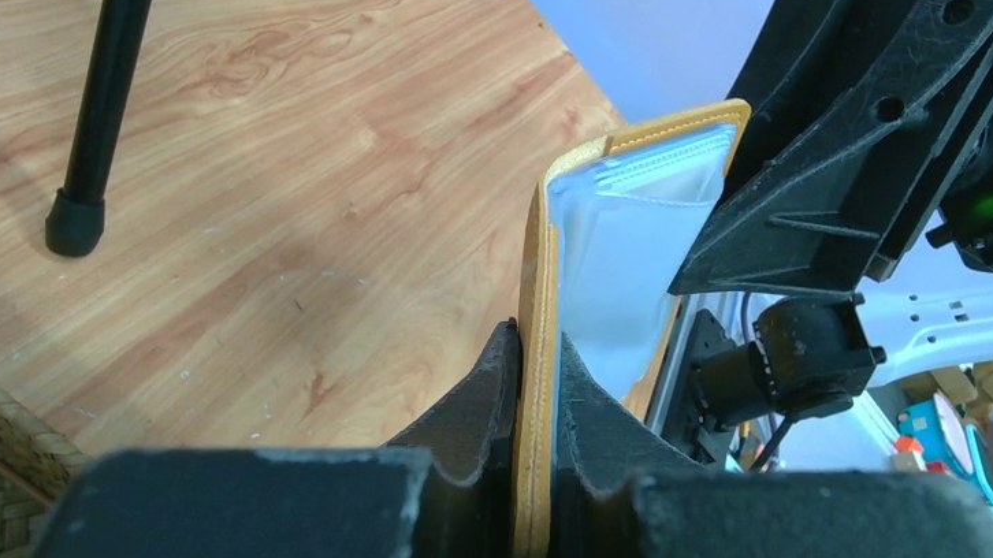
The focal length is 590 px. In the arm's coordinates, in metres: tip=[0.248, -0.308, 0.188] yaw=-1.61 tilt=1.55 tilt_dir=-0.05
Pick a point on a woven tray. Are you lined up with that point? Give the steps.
Woven tray: at (15, 460)
Where the gripper would land, going straight down: (275, 500)
Offset right in the image ≈ -0.092 m
Offset up in the image ≈ -0.010 m (measured in the arm's xy plane; from this camera angle, the point appears above the landing spot)
Image right, in the arm's axes = (cos(yaw), sin(yaw)) = (cos(-1.61), sin(-1.61)) = (-0.039, -0.999)
Image up, in the arm's axes = (-sin(yaw), cos(yaw)) = (0.999, -0.039)
Move = offset right · image right + offset up · image up = -0.092 · (-0.039, -0.999) + (-0.010) · (0.999, -0.039) = (-0.006, 0.092) m
Target = tip + move = (0.248, -0.308) + (-0.006, 0.092) = (0.242, -0.216) m
Distance to move = √((-0.006)² + 0.092²) = 0.092 m
Lined up (within 0.02 m)? 0.092 ≥ 0.02, so no
